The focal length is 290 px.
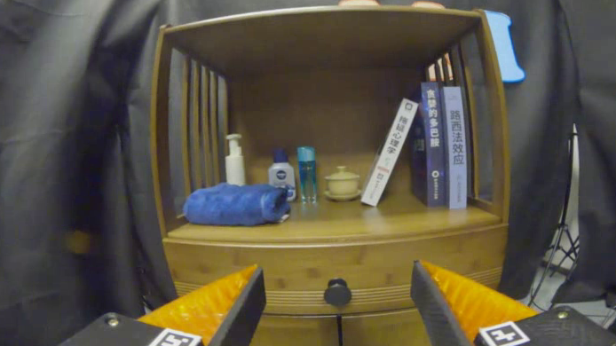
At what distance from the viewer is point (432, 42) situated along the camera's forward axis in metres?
0.477

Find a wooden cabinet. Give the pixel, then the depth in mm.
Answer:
(331,216), 516 mm

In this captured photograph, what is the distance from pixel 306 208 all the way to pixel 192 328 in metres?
0.516

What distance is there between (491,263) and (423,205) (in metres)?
0.202

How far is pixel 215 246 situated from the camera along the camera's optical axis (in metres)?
0.399

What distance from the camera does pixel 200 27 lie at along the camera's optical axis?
39.3 centimetres

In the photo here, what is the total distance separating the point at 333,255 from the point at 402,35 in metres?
0.448

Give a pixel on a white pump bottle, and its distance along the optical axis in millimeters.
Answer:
(235, 161), 654 millimeters

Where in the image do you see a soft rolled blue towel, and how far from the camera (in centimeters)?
[235,203], 46.7 centimeters

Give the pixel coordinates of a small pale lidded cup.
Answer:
[342,182]

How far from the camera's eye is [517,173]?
0.750 meters

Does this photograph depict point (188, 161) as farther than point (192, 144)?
No

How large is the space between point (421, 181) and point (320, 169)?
0.264 metres

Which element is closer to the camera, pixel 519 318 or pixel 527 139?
pixel 519 318

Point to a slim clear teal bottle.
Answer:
(306,173)

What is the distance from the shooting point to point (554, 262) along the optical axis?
3.360 feet

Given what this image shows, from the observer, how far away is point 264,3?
78.9 cm

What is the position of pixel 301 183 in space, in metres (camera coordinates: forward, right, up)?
(0.672, -0.016, -0.027)

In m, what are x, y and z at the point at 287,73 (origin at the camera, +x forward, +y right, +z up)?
(0.711, -0.058, 0.295)

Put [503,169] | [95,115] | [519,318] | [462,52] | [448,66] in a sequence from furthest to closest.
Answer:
[95,115] > [448,66] > [462,52] > [503,169] > [519,318]

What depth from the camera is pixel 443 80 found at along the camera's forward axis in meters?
0.585

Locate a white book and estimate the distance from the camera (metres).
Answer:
(390,152), 0.559 metres

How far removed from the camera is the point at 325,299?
35.5cm
